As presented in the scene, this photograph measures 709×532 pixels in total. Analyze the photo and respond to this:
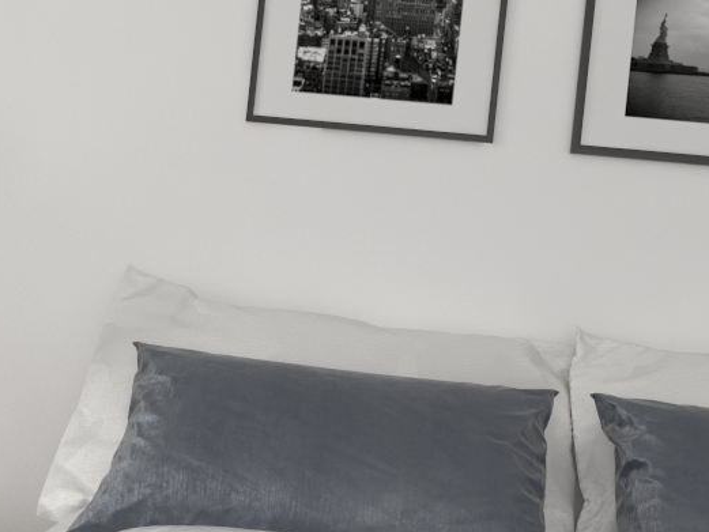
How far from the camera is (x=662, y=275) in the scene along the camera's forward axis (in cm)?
266

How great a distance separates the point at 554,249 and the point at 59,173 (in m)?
1.12

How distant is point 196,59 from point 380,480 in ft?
3.77

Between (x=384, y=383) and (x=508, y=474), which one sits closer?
(x=508, y=474)

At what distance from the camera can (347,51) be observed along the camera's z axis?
8.82 feet

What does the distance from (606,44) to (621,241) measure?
1.40 feet

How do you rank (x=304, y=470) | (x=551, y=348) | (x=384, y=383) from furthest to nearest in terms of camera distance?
1. (x=551, y=348)
2. (x=384, y=383)
3. (x=304, y=470)

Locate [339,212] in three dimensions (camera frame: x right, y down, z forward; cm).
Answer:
(-3, -12, 269)

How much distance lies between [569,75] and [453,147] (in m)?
0.29

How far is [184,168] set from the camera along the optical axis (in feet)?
8.86

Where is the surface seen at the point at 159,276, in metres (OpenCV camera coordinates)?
(-0.44, 0.02, 2.70)

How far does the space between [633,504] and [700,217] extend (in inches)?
32.0

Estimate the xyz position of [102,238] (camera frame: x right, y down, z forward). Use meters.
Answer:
(-0.57, -0.06, 2.70)

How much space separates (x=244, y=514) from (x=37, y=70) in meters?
1.25

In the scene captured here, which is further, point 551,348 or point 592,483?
point 551,348

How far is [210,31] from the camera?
2707 mm

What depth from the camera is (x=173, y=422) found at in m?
2.09

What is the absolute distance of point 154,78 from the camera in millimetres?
2709

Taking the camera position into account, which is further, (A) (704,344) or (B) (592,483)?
(A) (704,344)

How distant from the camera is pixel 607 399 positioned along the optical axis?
2.29m

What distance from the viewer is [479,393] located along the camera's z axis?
2217 millimetres

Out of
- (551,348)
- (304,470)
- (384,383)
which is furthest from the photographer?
(551,348)

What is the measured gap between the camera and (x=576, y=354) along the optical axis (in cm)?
254
